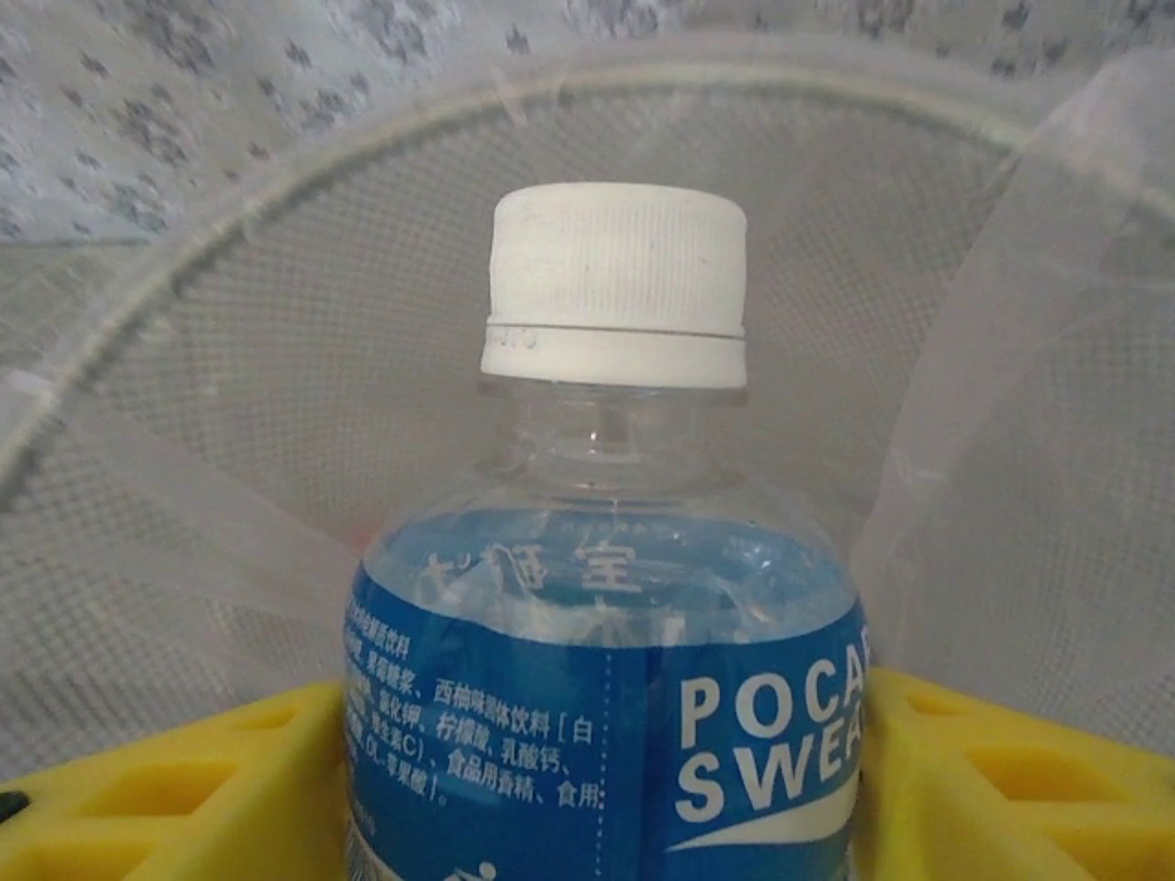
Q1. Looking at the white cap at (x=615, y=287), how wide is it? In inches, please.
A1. 1.2 inches

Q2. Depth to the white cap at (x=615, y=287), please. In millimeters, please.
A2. 77 millimeters

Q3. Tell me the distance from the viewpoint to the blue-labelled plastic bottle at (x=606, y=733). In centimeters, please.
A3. 6.1 centimeters

